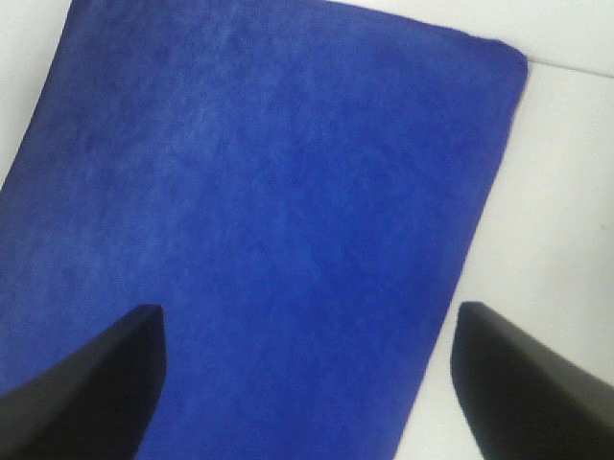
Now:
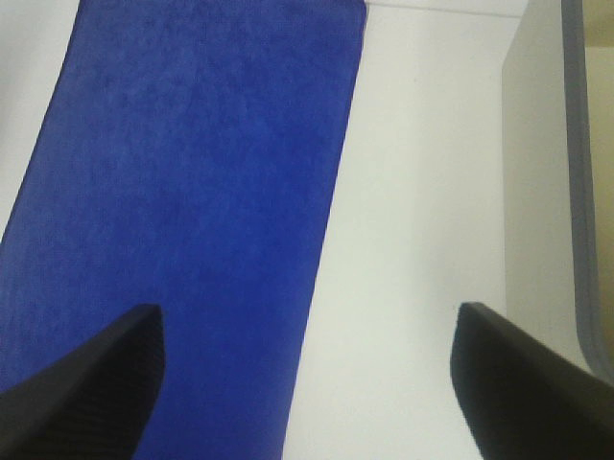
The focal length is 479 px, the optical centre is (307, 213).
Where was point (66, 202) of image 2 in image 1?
[13, 326]
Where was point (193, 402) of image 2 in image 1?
out of view
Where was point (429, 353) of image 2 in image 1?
out of view
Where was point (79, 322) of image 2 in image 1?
out of view
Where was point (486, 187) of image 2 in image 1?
out of view
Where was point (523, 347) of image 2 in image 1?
on the gripper
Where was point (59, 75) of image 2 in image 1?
[30, 123]
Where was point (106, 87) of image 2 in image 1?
[88, 153]
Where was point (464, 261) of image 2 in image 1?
out of view
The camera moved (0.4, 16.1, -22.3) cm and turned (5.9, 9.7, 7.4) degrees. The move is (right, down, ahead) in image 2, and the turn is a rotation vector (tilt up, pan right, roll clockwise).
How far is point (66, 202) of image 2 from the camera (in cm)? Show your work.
Same point in image 1: (13, 326)
Lens distortion: small
Without the rotation = (13, 326) rotated by (-5.9, -9.7, -7.4) degrees = (-103, 448)
Parallax in y = 448 - 202 = 246 px
Pixels from centre = 448 - 213 = 235 px
Depth = (focal length * move down - pixels from centre * move ahead) / parallax = (479 * 16.1 - 235 * (-22.3)) / 246 = (7711.9 - (-5240.5)) / 246 = 12952.4 / 246 = 52.7 cm
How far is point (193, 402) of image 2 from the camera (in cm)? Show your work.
Same point in image 1: out of view, so can't triangulate
Depth by eye ≈ 46.7 cm
